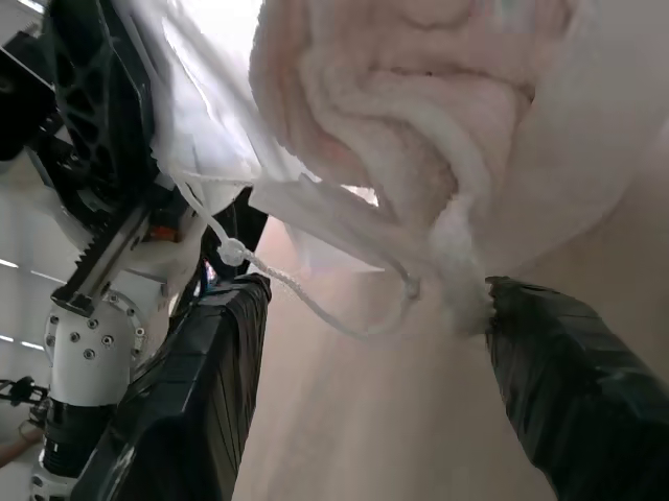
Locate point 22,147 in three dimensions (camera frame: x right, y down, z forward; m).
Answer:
(-0.098, -0.034, 0.133)

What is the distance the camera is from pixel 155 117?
0.389 ft

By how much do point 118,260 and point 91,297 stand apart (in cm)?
1.4

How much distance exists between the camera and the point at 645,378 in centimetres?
5.8

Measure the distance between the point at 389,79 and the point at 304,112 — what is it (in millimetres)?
18

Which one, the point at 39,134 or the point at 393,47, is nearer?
the point at 393,47

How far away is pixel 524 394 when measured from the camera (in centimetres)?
7.3

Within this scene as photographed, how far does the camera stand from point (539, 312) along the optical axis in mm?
72

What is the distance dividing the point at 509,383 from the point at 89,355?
0.230m

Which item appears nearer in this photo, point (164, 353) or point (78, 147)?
point (164, 353)

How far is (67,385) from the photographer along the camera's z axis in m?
0.230

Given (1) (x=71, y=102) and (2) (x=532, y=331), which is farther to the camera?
(1) (x=71, y=102)

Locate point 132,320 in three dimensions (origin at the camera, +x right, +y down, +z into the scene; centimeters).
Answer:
(-11.0, 3.8, 23.5)

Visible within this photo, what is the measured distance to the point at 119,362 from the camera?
23.7cm

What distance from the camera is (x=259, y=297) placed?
0.088 m

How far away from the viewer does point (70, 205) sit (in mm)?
147

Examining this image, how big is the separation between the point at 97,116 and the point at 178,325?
2.96 inches
